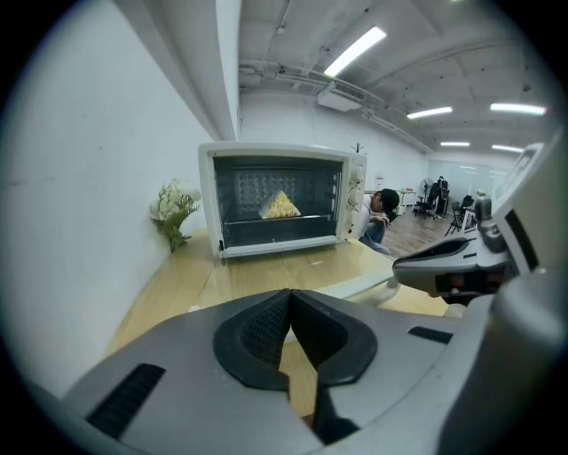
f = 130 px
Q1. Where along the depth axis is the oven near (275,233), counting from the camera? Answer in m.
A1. 0.374 meters

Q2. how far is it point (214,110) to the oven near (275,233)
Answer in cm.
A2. 102.3 centimeters

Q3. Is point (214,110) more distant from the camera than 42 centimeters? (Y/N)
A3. Y

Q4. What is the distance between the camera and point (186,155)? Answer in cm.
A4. 47.7 centimeters

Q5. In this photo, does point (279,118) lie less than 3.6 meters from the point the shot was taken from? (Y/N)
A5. Y

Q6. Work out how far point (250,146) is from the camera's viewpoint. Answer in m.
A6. 0.242 meters

